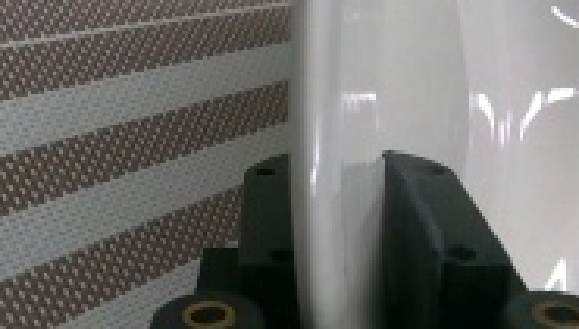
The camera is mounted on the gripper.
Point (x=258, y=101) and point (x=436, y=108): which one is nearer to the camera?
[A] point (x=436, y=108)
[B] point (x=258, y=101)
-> A
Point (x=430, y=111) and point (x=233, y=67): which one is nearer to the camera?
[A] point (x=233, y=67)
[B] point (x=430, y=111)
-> B
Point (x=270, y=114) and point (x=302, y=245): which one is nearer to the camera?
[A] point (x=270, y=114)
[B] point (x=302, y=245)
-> B
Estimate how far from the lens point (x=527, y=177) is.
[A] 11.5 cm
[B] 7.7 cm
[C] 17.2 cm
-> C
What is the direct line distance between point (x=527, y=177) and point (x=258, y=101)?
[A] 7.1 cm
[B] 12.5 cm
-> A
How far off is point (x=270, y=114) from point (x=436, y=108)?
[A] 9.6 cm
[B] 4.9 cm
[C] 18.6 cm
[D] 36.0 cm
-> B
